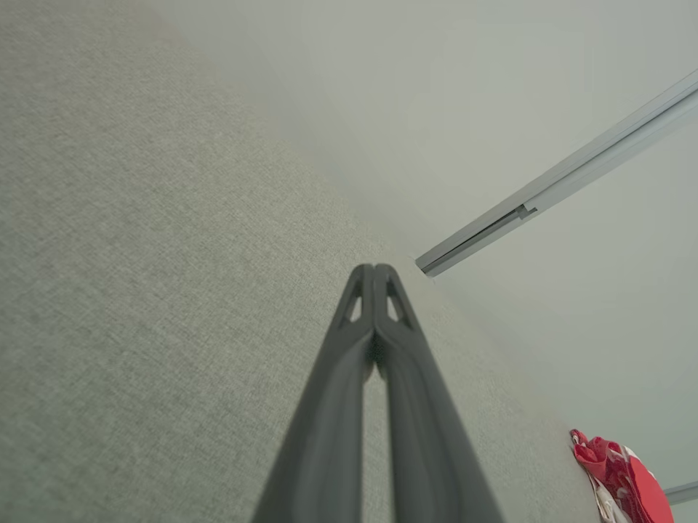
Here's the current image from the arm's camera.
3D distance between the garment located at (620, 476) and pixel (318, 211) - 55.1 cm
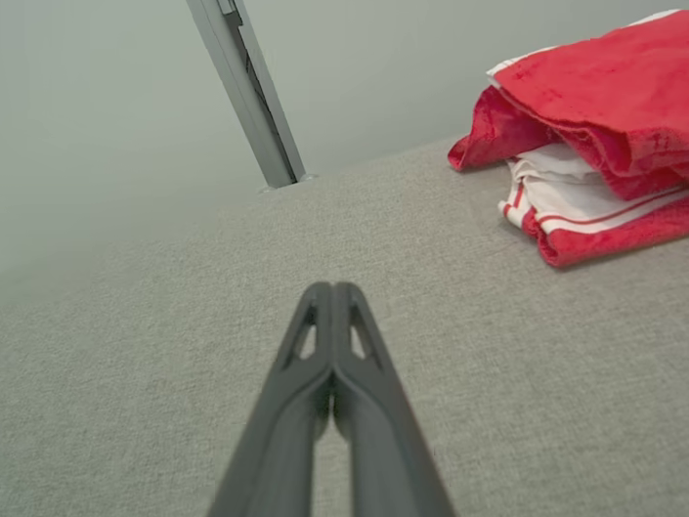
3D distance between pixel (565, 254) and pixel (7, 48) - 74.9 cm
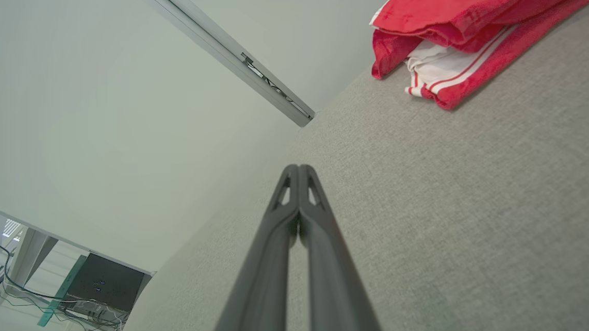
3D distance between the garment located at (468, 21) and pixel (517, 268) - 16.4 cm
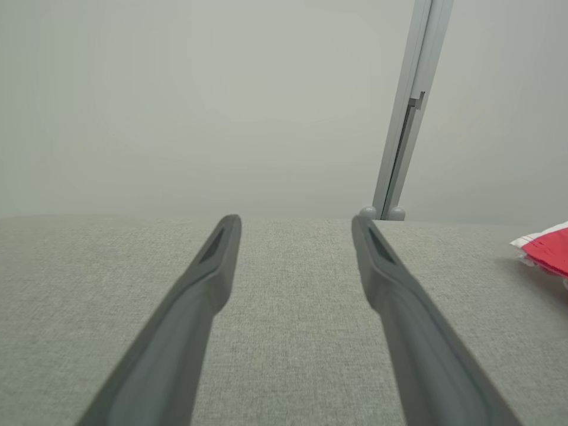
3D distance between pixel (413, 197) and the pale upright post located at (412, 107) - 21.0 cm
